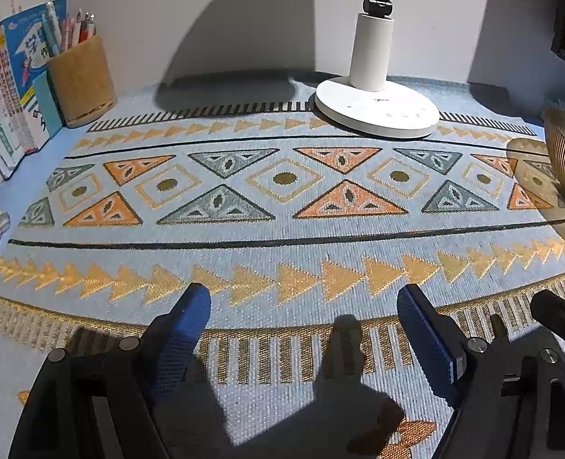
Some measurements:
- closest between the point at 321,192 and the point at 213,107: the point at 321,192
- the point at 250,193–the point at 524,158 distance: 352 mm
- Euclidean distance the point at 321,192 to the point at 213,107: 200 mm
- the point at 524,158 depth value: 260 mm
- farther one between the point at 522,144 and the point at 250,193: the point at 522,144
